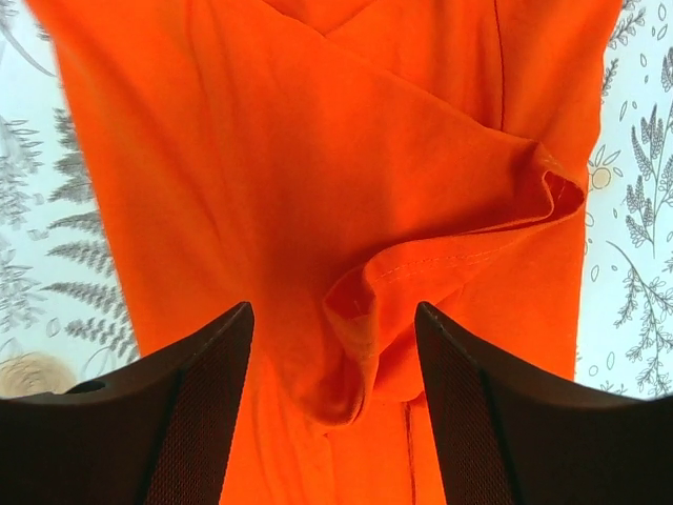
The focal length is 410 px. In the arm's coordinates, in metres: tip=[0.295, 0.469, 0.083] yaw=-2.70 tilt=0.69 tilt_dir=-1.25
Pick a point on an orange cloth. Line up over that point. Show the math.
Orange cloth: pixel (334, 165)
Spot straight below the gripper: (324, 279)
Offset right in the picture ≈ 0.005 m
Offset up in the picture ≈ 0.052 m
Picture right, in the arm's axes = (cos(yaw), sin(yaw)) = (cos(-2.70), sin(-2.70)) = (-0.904, -0.427)
Picture up, in the arm's axes = (-sin(yaw), cos(yaw)) = (0.427, -0.904)
Move = offset right × picture right + offset up × picture up = 0.005 × (-0.904, -0.427) + 0.052 × (0.427, -0.904) = (0.018, -0.049) m
Goal = tip + move = (0.295, 0.469) + (0.018, -0.049) = (0.313, 0.420) m
Length of the move = √(0.018² + (-0.049)²) = 0.052 m
Already lined up (within 0.02 m)? 0.052 ≥ 0.02, so no
